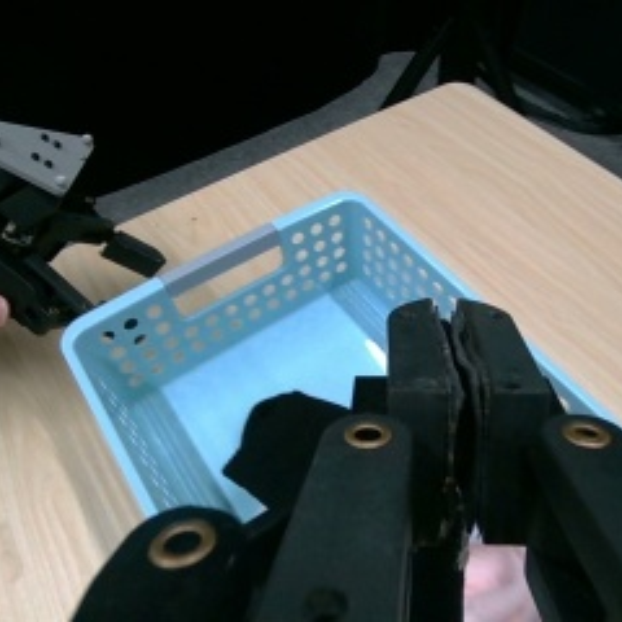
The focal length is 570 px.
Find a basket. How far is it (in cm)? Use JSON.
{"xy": [177, 369], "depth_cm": 38.6}
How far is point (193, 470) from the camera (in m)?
0.354
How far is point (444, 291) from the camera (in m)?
0.357
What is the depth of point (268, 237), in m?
0.371
